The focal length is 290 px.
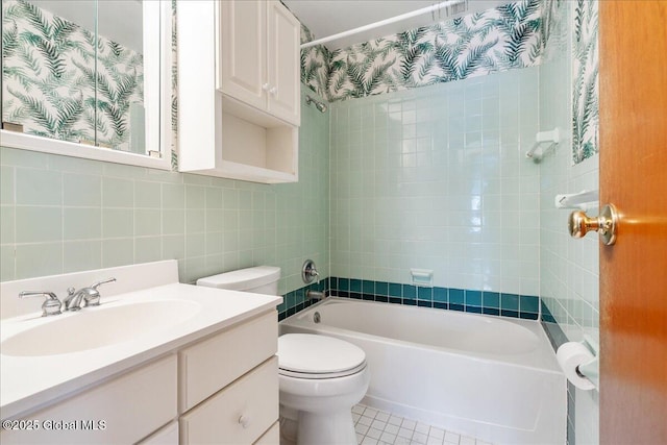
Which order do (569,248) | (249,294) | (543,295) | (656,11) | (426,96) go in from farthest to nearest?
(426,96)
(543,295)
(569,248)
(249,294)
(656,11)

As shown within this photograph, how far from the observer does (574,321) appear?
1.11 metres

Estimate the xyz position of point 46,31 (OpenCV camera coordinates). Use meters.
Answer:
(-0.90, -0.60, 0.92)

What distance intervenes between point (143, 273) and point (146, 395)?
642mm

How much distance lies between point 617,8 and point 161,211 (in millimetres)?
1376

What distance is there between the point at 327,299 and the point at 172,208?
1.50 metres

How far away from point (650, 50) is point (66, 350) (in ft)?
4.24

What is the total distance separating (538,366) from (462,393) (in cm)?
38

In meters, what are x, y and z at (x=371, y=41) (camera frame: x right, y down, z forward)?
(0.30, -1.45, 2.35)

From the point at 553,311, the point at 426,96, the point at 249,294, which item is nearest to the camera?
the point at 249,294

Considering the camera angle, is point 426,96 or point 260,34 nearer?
point 260,34

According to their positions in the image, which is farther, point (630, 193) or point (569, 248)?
point (569, 248)

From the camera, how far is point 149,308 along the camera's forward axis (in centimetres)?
95

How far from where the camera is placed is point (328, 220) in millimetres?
2545

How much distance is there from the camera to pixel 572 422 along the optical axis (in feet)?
3.99

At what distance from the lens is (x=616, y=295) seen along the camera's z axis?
1.50ft

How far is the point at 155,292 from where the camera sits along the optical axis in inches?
42.3

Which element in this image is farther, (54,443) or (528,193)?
(528,193)

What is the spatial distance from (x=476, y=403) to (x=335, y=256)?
55.8 inches

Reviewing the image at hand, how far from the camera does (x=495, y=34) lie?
1.99 meters

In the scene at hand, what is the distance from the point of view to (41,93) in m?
0.90

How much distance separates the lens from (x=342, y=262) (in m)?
2.50

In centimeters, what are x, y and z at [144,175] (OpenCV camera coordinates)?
(-73, -18, 113)
